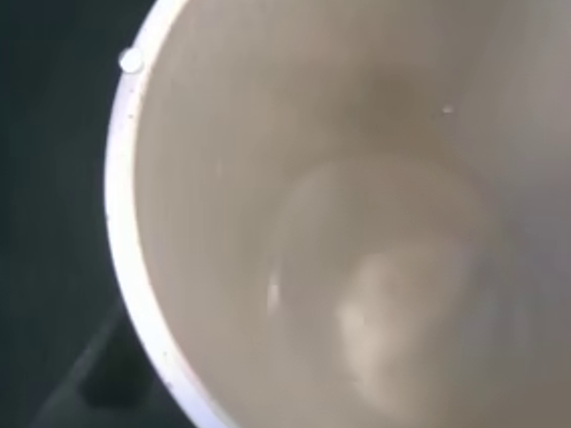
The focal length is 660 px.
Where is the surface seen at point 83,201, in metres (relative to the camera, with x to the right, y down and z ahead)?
(-0.074, -0.004, 0.260)

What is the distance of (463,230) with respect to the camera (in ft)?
0.439

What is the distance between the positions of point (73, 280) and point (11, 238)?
26 millimetres

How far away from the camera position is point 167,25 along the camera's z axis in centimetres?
7.4

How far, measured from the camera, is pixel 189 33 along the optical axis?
7.9 cm

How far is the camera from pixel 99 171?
0.264 metres

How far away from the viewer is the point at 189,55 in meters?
0.081

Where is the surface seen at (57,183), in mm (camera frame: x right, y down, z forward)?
(-82, -11, 256)

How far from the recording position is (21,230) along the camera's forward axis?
0.815 feet

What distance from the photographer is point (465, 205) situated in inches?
5.25

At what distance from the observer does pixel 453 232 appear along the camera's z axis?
134 millimetres

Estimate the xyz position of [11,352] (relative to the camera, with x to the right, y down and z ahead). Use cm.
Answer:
(-9.4, 4.9, 24.4)

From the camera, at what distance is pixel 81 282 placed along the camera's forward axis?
258 mm
